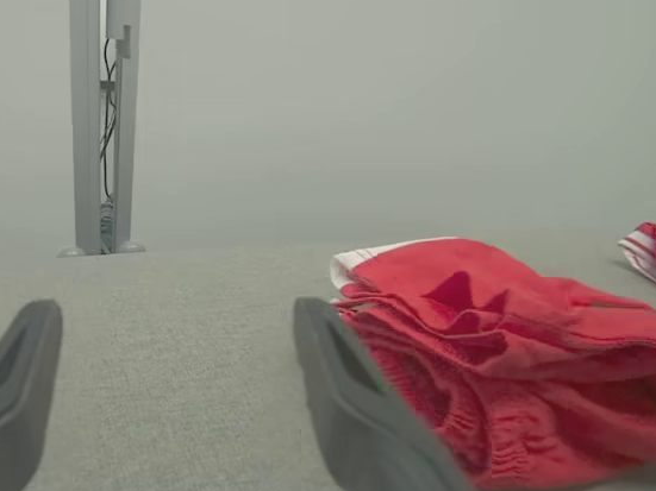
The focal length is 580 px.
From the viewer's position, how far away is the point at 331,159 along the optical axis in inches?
31.53

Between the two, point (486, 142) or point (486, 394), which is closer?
point (486, 394)

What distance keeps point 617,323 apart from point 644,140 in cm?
87.1

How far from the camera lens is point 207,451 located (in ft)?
0.80

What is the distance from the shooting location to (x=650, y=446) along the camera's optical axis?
0.26 meters

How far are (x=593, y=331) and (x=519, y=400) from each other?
0.130 feet

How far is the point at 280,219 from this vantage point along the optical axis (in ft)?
2.65

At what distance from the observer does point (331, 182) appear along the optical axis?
816 millimetres

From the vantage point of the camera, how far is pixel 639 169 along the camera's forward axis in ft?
3.48

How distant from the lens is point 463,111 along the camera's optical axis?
0.86 meters

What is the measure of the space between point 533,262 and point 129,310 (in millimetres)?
334

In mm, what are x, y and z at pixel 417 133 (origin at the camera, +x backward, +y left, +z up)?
(-842, -113, 149)

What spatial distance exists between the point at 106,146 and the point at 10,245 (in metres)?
0.17

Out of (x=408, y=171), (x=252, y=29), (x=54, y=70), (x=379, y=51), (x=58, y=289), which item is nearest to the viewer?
(x=58, y=289)

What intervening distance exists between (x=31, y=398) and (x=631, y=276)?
530 millimetres

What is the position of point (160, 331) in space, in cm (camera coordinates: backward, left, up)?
(-32.2, 9.5, -4.9)

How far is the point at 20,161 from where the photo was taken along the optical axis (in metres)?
0.60

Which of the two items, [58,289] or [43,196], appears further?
[43,196]

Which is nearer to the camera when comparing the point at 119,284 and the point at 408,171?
the point at 119,284

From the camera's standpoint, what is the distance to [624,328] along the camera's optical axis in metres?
0.26

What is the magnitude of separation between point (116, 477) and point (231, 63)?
556mm

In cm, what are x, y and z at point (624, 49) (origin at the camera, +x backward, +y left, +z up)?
(-93.4, -40.1, 27.2)

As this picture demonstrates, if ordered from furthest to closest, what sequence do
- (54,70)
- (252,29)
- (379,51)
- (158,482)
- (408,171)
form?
(408,171), (379,51), (252,29), (54,70), (158,482)
